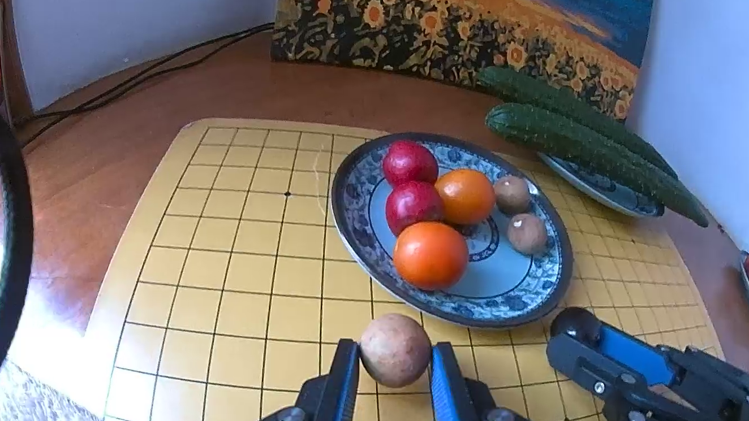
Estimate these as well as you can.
Tell me the move, in the camera's own directions (left/right, up/down, forward/back), that brings the round brown fruit at 394,346 to where the blue-patterned plate at 504,287 is. Right by 6 centimeters, then up by 1 centimeter, then forward by 7 centimeters.
Check this for me: is the round brown fruit at 394,346 wider than 4 centimeters? (Y/N) N.
